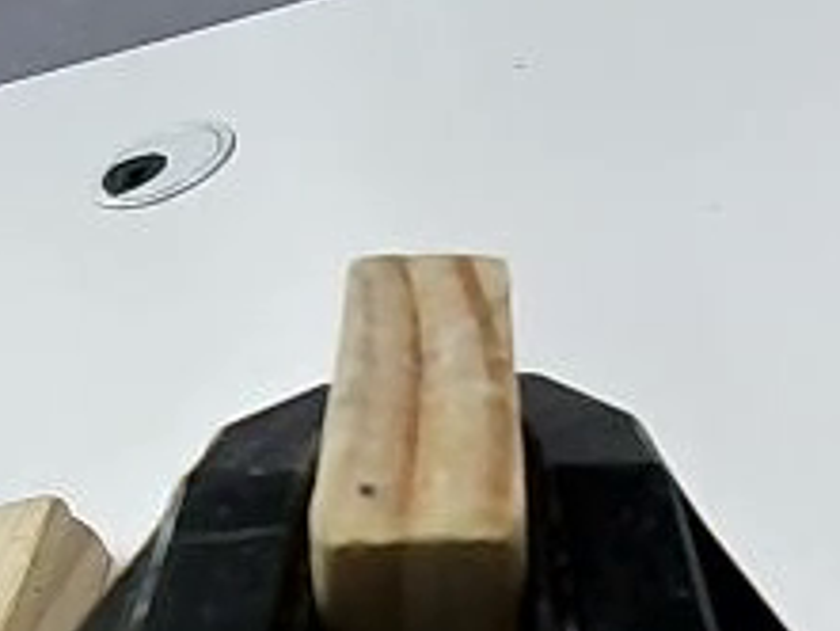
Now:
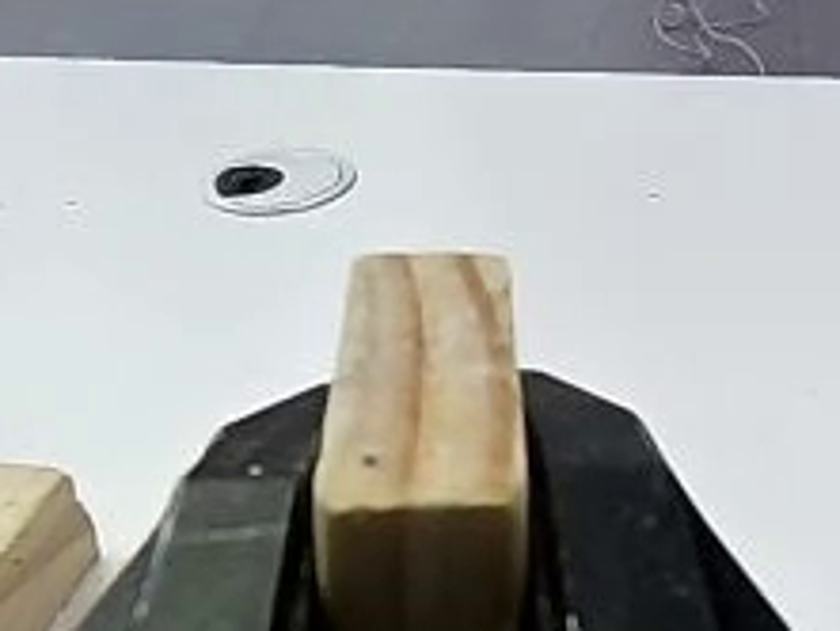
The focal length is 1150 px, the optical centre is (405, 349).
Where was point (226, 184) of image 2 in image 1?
[113, 183]
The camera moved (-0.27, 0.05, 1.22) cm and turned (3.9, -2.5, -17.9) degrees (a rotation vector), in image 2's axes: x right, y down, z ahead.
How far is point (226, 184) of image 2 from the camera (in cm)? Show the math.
Match in image 1: (113, 183)
Lens distortion: small
Corrected for the turn = (113, 183) rotated by (-3.9, 2.5, 17.9) degrees = (219, 190)
Parallax in x = 219 - 226 = -7 px, too small to triangulate
Depth: about 38.2 cm
